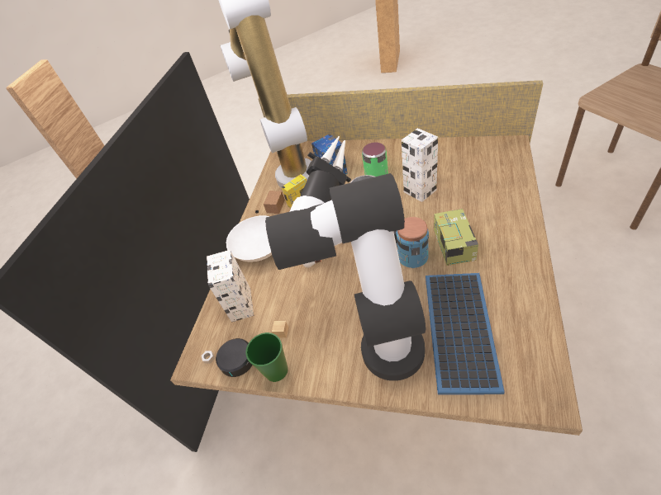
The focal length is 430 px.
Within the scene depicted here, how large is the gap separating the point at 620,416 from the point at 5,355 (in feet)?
8.186

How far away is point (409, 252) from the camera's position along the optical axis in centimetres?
105.5

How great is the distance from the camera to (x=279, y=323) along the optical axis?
102.5 centimetres

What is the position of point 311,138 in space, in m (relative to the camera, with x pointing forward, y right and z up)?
(1.546, -0.067, 0.396)

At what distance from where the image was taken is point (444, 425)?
1.452 meters

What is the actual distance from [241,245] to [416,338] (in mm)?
583

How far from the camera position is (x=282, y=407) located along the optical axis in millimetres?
1585

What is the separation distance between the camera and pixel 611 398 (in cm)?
142.3

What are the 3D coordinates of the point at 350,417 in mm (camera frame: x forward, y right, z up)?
(1521, 72, -604)

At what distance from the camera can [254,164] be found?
2618 millimetres

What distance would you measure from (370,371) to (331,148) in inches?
19.48

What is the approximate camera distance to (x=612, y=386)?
1.446 metres

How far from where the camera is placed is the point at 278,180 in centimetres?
138.3

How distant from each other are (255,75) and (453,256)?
2.355 feet

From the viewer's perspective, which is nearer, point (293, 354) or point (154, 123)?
point (293, 354)

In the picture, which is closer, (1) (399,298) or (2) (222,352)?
(1) (399,298)

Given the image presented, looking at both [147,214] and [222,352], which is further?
[147,214]
